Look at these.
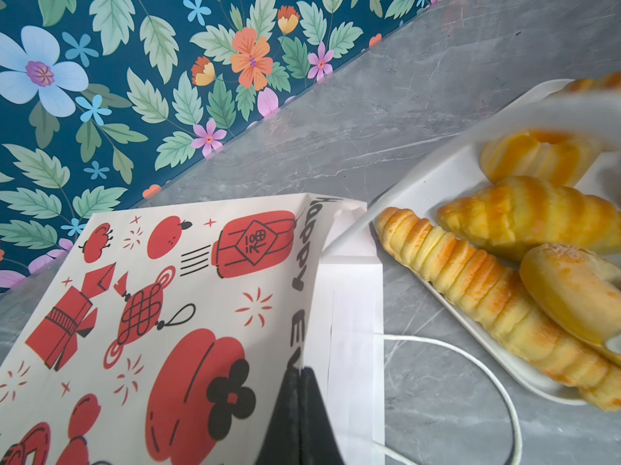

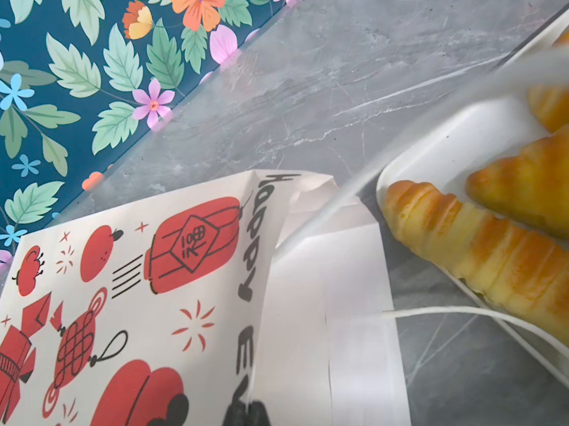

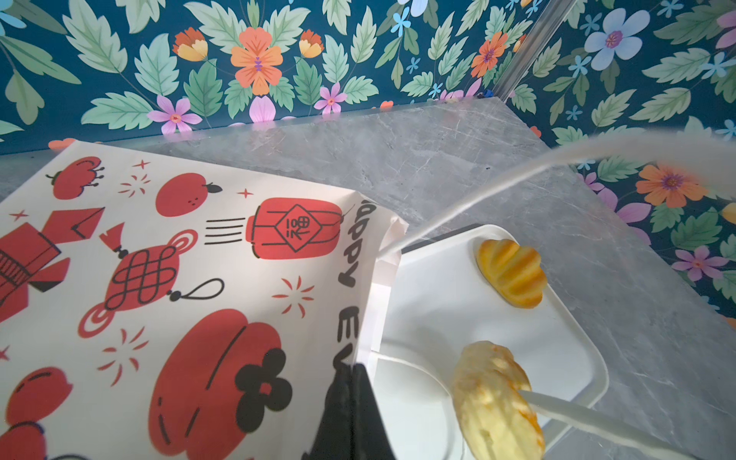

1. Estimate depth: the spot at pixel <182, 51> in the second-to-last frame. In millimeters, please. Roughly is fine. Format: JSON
{"answer_mm": 439}
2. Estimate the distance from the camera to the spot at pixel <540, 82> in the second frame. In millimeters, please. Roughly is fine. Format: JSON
{"answer_mm": 287}
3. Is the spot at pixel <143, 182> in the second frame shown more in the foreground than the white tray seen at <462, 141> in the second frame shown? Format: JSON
{"answer": false}
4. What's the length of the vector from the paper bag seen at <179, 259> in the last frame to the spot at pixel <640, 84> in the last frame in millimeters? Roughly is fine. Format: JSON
{"answer_mm": 746}
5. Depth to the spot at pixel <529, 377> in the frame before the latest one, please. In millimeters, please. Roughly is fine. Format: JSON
{"answer_mm": 226}
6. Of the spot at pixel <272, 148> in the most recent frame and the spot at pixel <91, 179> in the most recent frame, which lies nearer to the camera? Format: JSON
{"answer": "spot at pixel <91, 179> in the most recent frame"}
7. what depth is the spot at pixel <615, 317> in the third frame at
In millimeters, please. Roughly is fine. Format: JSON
{"answer_mm": 363}
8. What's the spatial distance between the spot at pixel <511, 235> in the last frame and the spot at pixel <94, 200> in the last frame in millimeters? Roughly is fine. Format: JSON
{"answer_mm": 481}
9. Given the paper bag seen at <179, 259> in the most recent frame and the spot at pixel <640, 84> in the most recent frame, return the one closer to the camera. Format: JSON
{"answer": "paper bag seen at <179, 259> in the most recent frame"}
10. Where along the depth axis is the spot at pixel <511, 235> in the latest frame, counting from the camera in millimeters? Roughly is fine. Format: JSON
{"answer_mm": 379}
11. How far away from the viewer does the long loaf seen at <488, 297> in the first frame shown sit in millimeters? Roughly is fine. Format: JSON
{"answer_mm": 206}
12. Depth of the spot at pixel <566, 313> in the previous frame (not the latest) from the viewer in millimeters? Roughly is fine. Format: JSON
{"answer_mm": 207}
